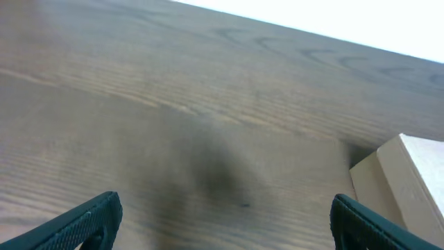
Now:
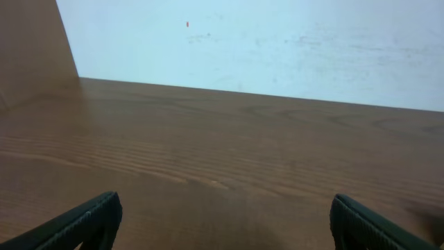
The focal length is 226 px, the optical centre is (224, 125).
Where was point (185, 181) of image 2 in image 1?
[156, 105]
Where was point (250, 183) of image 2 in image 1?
[217, 111]
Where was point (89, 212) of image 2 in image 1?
on the gripper
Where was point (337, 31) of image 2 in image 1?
out of view
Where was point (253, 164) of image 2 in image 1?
[221, 93]
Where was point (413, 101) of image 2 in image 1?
[381, 40]
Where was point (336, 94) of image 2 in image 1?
[313, 25]
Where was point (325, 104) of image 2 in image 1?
[300, 34]
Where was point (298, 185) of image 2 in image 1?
[259, 114]
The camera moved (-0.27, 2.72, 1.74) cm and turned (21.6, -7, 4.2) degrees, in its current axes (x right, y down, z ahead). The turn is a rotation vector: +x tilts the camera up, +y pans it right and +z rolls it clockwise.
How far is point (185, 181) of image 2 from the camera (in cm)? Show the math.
Match in image 1: (156, 105)
Lens distortion: small
Corrected for the turn = (156, 105) rotated by (-21.6, 7, -4.2) degrees = (185, 196)
Disparity in y = 196 − 181 = 15 px
Pixels from centre = 196 − 125 = 71 px
Depth = (focal length × move down − pixels from centre × move ahead) ÷ disparity = (226 × 2.72 − 71 × 1.74) ÷ 15 = (614.72 − 123.54) ÷ 15 = 491.18 ÷ 15 = 32.7 cm
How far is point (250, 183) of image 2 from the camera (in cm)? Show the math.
Match in image 1: (217, 111)
Lens distortion: small
Corrected for the turn = (217, 111) rotated by (-21.6, 7, -4.2) degrees = (248, 198)
Disparity in y = 198 − 183 = 15 px
Pixels from centre = 198 − 125 = 73 px
Depth = (focal length × move down − pixels from centre × move ahead) ÷ disparity = (226 × 2.72 − 73 × 1.74) ÷ 15 = (614.72 − 127.02) ÷ 15 = 487.7 ÷ 15 = 32.5 cm
